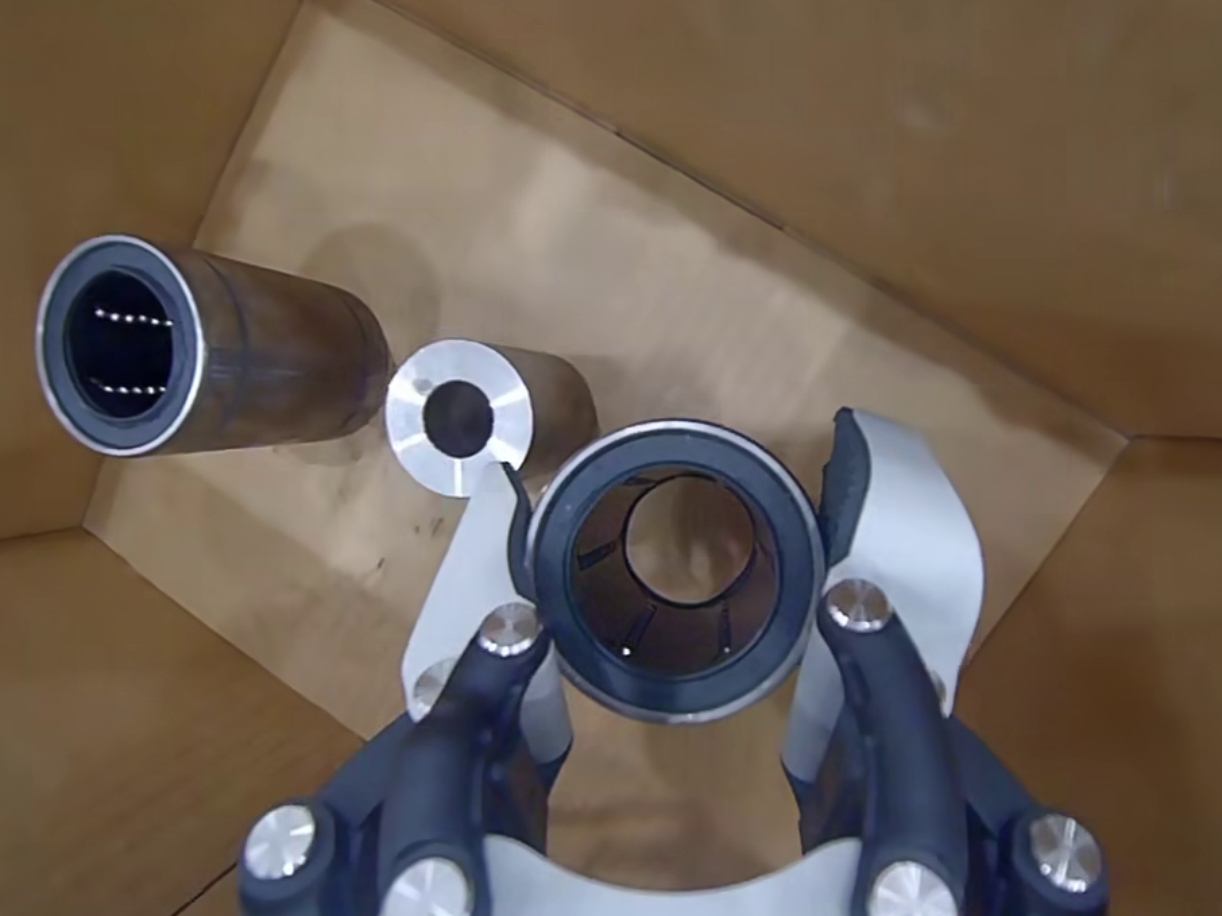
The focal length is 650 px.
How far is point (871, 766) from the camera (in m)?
0.068
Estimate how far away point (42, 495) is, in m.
0.210
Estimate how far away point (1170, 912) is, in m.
0.083
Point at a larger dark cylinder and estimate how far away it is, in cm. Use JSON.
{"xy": [126, 340], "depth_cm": 15.8}
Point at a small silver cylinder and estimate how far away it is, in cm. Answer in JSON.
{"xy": [460, 412], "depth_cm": 15.9}
